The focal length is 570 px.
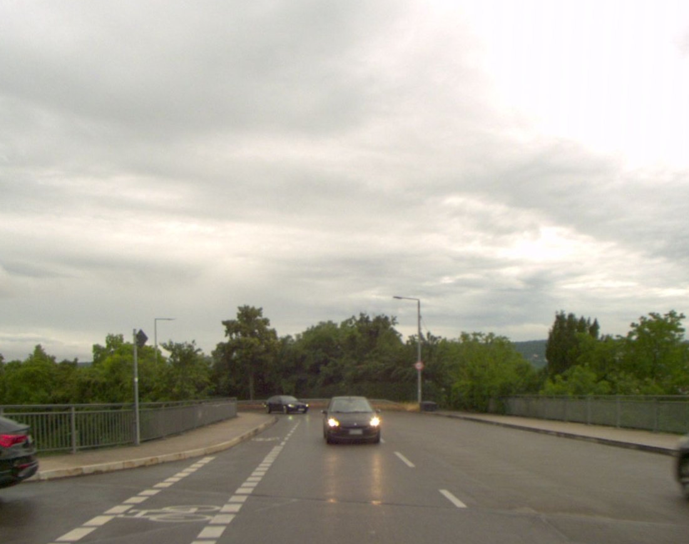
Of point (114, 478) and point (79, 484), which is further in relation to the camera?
point (114, 478)

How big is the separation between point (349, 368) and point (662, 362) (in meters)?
28.0

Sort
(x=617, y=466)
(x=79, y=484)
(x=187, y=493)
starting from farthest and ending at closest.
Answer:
1. (x=617, y=466)
2. (x=79, y=484)
3. (x=187, y=493)

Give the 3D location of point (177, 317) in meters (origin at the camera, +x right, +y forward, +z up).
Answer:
(-14.45, 48.85, -3.99)

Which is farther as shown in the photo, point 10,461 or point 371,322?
point 371,322

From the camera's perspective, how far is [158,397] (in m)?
40.7

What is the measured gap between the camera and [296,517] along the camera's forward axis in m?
7.22

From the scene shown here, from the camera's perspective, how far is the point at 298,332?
198 ft

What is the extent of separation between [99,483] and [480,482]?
732 centimetres

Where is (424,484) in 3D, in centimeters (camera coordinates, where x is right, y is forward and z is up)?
(144, 969, -375)

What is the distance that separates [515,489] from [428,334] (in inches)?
1537

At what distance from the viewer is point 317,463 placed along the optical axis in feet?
41.2

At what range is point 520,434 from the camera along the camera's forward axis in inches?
833

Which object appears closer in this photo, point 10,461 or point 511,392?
point 10,461

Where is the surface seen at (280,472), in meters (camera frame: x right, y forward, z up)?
(-1.37, 11.56, -4.25)

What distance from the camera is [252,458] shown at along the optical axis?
46.1ft

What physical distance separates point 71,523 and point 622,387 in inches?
1079

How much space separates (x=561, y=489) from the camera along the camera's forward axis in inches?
355

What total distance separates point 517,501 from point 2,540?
6988 mm

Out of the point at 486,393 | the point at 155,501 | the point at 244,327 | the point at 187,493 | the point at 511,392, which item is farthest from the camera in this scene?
the point at 244,327

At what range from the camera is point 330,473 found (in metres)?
11.1

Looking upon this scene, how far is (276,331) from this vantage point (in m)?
58.6

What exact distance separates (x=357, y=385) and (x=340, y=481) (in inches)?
1714
